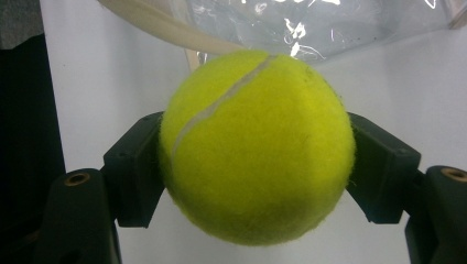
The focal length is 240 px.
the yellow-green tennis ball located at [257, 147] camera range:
69 millimeters
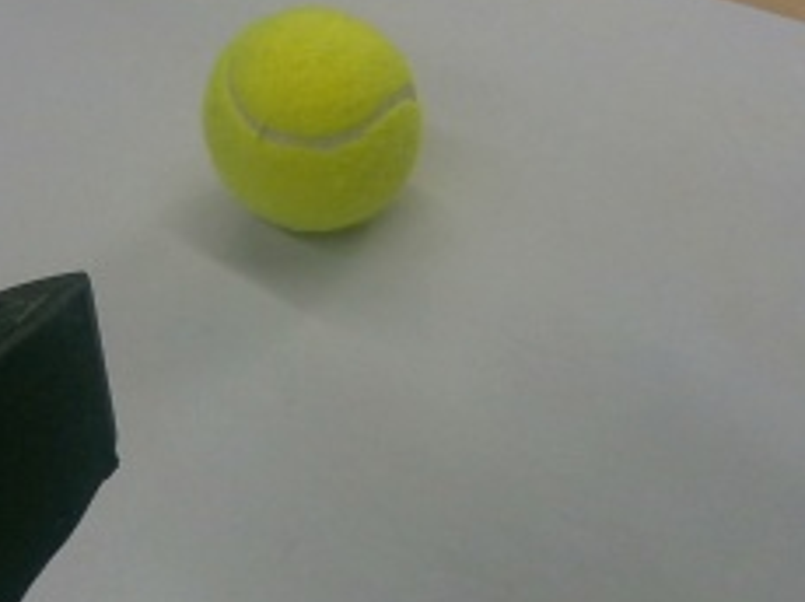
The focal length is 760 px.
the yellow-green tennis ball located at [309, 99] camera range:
204 millimeters
